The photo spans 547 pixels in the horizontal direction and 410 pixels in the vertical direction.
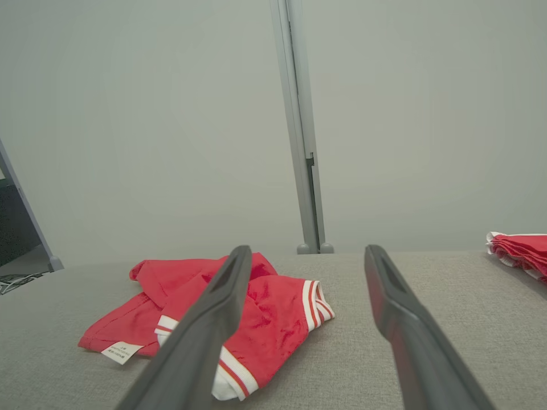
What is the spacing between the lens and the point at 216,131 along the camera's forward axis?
811 millimetres

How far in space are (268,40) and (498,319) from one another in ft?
2.374

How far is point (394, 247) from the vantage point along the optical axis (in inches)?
29.77

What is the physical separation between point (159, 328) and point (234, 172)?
1.930 ft

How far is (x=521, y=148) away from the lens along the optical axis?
59.6 cm

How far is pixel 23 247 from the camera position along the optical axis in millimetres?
2109

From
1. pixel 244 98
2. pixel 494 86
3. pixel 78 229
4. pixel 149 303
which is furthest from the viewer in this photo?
pixel 78 229

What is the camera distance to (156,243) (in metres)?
0.986

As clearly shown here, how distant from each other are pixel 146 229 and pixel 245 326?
836 millimetres

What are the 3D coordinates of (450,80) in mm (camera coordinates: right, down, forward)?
(394, -280, 606)

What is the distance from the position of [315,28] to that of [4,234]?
2.363m

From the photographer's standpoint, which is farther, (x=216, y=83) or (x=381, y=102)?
(x=216, y=83)

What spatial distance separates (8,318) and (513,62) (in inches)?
40.71

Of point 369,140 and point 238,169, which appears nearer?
point 369,140

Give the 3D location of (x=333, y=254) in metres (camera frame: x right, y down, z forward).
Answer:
(0.102, 0.086, 0.475)

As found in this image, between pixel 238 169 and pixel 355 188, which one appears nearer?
pixel 355 188

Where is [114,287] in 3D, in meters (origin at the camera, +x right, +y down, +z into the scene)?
(-0.259, 0.136, 0.475)

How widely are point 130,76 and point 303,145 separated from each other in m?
0.509

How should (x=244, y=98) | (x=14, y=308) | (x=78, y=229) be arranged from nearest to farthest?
(x=14, y=308)
(x=244, y=98)
(x=78, y=229)

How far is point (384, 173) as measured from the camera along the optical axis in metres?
0.711

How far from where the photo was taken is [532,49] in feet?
1.773

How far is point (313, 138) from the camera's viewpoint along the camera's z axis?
74.4cm

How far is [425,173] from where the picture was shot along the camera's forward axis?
677mm
